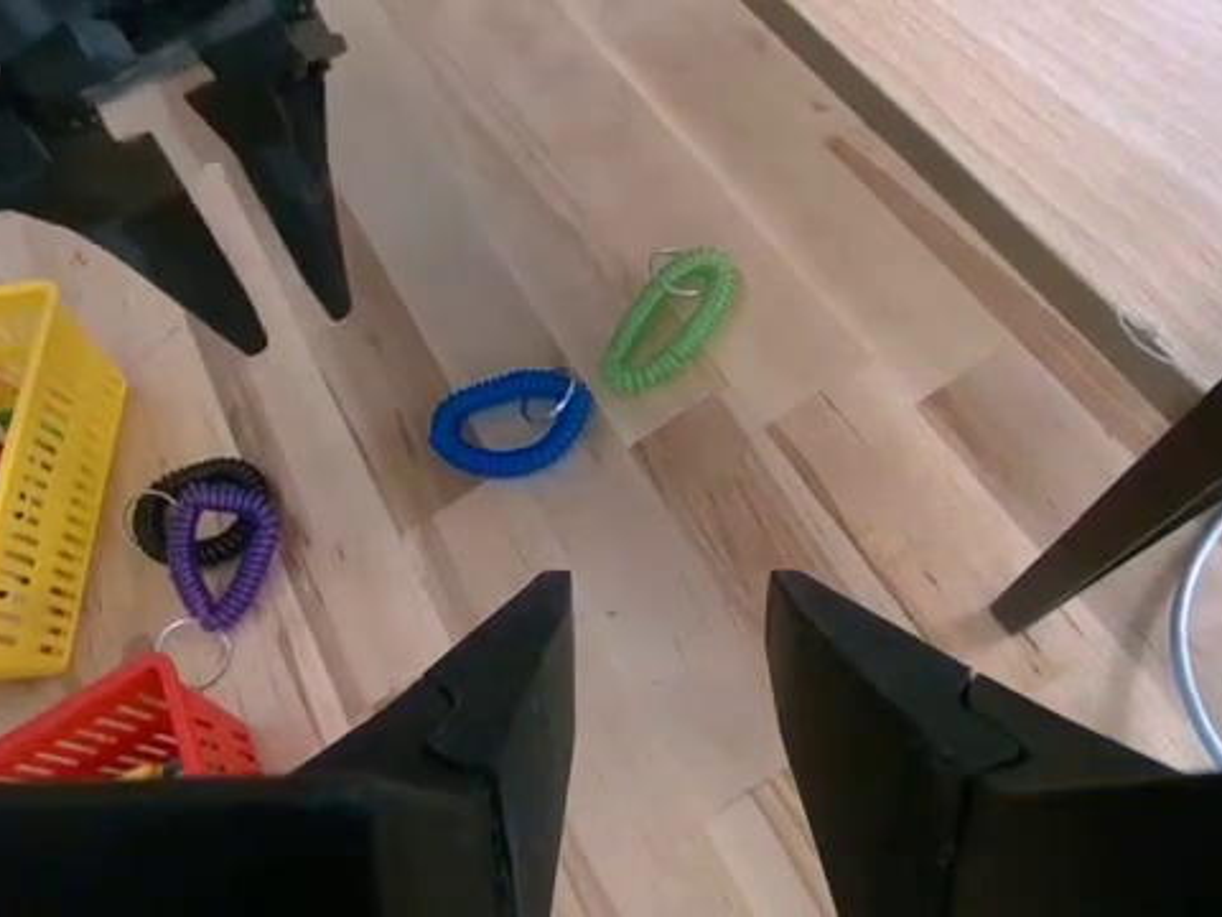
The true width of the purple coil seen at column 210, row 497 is 3.8 cm.
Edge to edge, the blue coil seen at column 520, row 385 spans 4.1 cm.
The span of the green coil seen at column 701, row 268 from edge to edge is 3.1 cm.
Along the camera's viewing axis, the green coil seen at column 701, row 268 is 31.7 cm out.
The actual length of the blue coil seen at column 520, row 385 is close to 6.0 cm.
